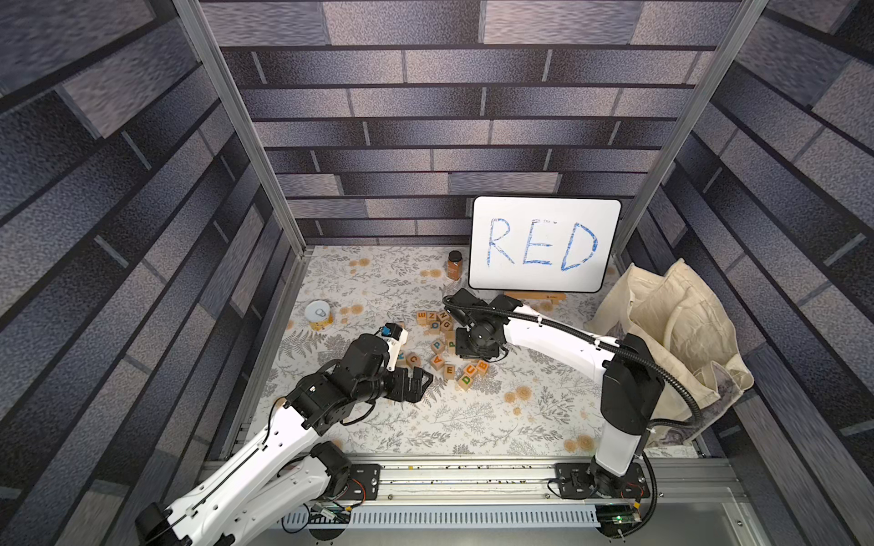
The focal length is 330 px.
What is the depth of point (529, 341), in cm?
56.3
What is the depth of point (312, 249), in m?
1.231
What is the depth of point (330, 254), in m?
1.219
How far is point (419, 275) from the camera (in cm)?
115.2
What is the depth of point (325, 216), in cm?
117.2
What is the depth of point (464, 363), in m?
0.941
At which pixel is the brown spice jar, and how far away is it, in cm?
(454, 263), 108.1 cm
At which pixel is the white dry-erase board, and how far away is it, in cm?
(517, 243), 98.0 cm
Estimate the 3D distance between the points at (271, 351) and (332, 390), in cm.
57.9
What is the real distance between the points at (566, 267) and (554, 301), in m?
0.128
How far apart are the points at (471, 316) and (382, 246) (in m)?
0.701
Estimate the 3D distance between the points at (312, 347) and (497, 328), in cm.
63.0
